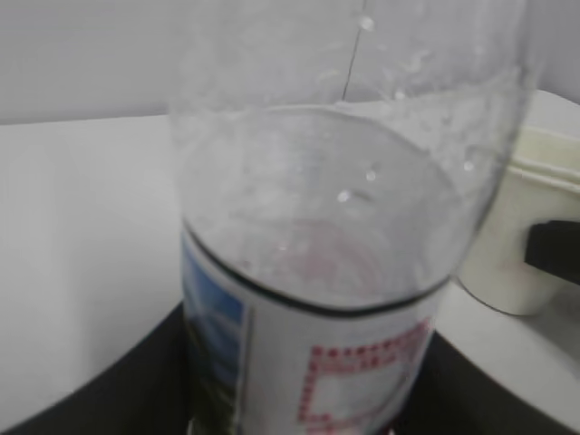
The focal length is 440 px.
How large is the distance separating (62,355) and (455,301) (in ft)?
0.61

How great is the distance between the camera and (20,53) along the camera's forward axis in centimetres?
31.8

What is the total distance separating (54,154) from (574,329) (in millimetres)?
323

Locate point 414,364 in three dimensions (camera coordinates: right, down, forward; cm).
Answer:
(2.6, 3.4, 9.4)

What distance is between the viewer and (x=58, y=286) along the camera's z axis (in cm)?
19.9

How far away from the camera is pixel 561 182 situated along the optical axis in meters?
0.20

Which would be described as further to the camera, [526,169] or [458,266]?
[458,266]

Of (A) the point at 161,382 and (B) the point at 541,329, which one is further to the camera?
(B) the point at 541,329

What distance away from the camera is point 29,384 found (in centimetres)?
15.8

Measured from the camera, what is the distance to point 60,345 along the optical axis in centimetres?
17.3

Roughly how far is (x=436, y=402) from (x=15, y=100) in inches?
14.10

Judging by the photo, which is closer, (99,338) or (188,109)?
(99,338)

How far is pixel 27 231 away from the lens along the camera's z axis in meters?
0.23

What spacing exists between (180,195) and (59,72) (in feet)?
0.50

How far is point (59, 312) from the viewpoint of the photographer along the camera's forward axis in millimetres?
187

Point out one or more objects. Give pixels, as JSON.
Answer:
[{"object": "bottle", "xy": [317, 273]}]

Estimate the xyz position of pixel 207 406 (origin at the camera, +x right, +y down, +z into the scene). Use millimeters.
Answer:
(-16, 40, 88)

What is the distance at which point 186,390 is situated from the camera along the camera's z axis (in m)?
0.10
